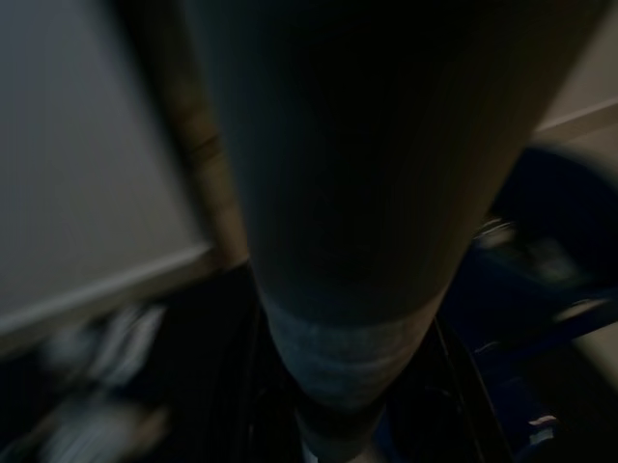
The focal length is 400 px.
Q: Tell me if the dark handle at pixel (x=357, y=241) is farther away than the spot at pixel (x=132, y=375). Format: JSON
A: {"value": false}
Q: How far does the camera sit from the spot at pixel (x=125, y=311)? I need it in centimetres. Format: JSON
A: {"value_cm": 70.6}
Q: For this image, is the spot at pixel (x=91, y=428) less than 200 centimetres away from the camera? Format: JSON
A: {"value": true}
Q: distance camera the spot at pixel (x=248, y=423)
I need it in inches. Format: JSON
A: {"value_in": 2.4}
